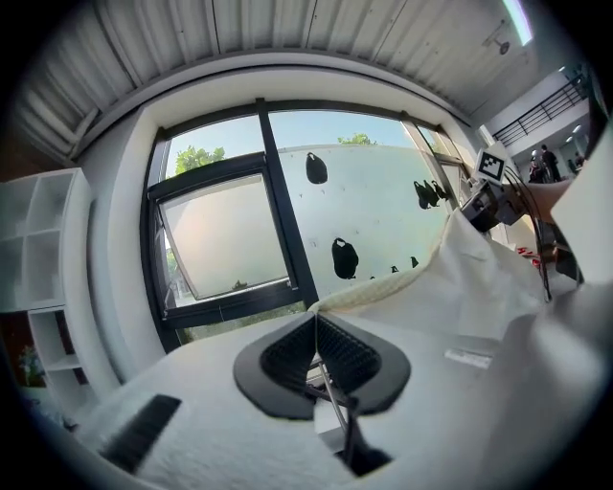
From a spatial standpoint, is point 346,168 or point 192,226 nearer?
point 192,226

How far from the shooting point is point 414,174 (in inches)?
44.91

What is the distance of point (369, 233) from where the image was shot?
3.094 feet

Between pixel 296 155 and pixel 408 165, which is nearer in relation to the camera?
pixel 296 155

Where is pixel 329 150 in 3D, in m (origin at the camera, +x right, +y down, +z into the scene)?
(0.139, -0.708, 1.001)

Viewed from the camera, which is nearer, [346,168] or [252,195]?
[252,195]

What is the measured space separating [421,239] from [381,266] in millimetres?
489

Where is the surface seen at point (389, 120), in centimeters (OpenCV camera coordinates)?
(90.7, -142.0, 125.1)

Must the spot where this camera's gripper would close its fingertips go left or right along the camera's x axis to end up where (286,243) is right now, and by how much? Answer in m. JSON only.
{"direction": "left", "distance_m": 0.134}

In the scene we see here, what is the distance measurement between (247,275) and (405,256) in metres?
1.11

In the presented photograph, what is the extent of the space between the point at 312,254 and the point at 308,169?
1.905 feet

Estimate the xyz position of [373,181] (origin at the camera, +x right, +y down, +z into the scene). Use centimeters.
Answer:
(48.1, -47.4, 102.4)

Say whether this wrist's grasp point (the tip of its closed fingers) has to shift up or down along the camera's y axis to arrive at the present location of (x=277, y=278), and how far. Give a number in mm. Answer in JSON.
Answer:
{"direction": "down", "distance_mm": 165}

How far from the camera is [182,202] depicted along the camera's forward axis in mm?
788

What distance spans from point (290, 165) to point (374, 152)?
30.01 inches

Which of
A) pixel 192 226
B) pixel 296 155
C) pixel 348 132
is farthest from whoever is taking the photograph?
pixel 348 132

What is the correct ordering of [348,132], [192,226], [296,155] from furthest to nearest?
[348,132] > [296,155] > [192,226]

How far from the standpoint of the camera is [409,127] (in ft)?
4.07

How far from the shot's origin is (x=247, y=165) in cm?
78.8

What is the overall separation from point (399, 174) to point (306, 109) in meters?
1.03

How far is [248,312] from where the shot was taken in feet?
2.21

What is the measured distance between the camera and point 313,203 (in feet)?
2.98

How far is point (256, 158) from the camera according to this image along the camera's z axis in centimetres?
79.6

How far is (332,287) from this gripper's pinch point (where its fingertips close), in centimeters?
77.9

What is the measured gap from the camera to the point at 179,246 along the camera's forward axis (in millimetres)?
782

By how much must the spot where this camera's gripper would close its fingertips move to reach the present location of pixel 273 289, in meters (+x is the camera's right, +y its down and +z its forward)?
(-0.201, 0.191, 0.603)

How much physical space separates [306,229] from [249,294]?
0.49 metres
